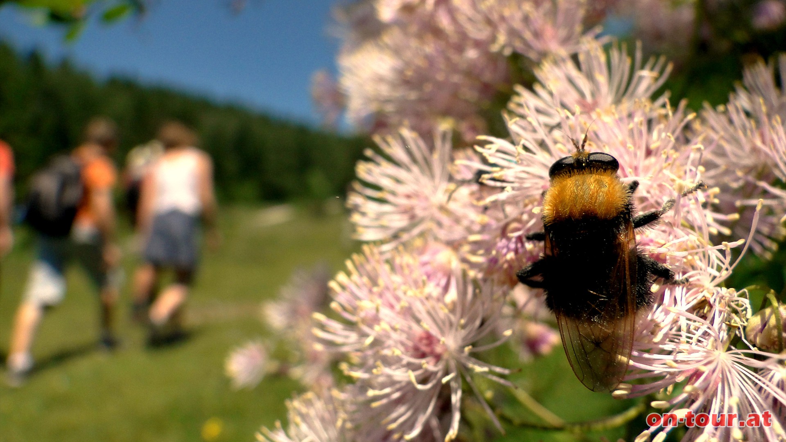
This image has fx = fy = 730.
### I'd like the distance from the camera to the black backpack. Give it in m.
4.66 meters

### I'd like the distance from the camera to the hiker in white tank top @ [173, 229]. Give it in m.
4.77 meters

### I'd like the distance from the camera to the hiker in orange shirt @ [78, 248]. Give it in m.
4.87 meters

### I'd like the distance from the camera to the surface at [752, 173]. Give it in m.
1.61 meters

